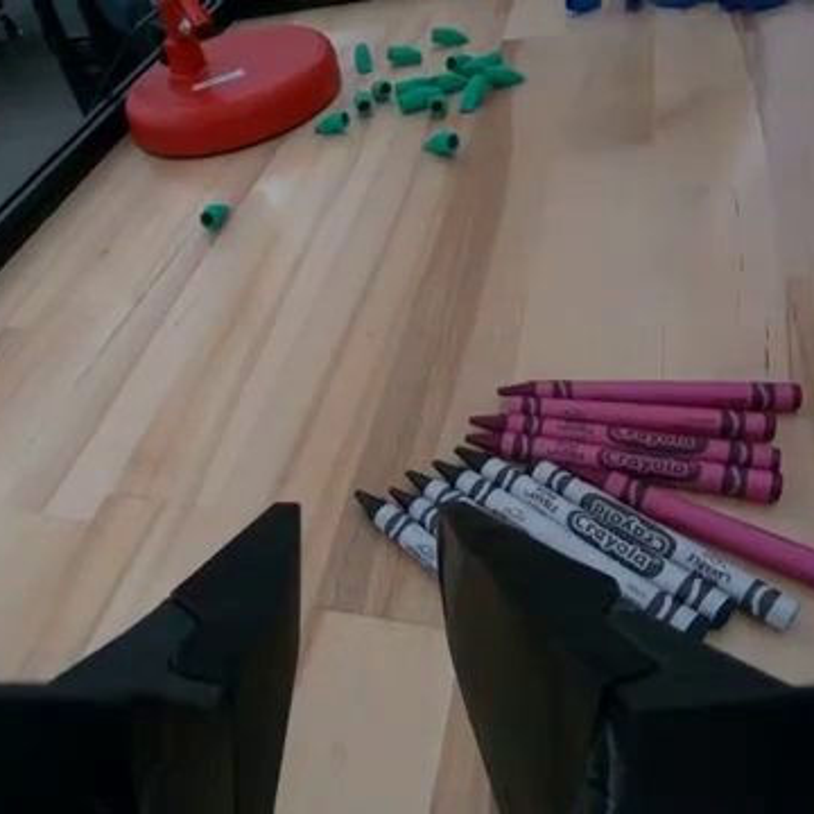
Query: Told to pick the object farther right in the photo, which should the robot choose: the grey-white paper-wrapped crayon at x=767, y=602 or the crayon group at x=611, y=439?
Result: The grey-white paper-wrapped crayon
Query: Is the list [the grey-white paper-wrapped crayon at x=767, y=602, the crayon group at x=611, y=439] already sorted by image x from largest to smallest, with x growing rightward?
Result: Yes
